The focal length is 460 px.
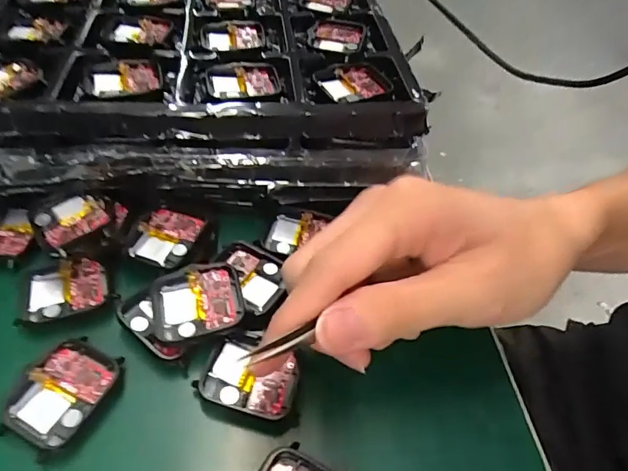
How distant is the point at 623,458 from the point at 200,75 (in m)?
0.398

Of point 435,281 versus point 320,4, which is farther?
point 320,4

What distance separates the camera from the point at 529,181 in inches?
53.14

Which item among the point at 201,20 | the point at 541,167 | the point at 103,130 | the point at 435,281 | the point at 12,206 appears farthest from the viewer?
the point at 541,167

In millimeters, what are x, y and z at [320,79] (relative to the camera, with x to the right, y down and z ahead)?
(4, -94, 276)

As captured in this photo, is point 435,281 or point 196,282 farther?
point 196,282

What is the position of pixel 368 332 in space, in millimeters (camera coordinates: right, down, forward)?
(21, 37, 178)

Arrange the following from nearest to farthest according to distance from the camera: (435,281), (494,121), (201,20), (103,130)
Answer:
1. (435,281)
2. (103,130)
3. (201,20)
4. (494,121)

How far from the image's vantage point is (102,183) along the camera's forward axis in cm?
24.1

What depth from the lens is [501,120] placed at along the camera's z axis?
169.2 centimetres

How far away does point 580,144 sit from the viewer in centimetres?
131.4

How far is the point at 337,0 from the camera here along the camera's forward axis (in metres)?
0.349

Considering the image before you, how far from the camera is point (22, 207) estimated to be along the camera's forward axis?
262 millimetres

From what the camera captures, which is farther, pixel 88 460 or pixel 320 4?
pixel 320 4

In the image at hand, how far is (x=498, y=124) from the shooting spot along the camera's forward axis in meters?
1.694

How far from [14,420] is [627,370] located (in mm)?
404

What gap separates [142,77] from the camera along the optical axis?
0.856 ft

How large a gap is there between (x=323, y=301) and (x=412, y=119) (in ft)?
0.409

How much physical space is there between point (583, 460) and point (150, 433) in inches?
12.51

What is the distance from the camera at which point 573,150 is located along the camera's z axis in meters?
1.331

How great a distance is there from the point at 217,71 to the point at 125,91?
0.055 m

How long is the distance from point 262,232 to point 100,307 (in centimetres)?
10.1

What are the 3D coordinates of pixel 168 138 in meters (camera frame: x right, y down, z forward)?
(-0.077, -0.051, 0.237)
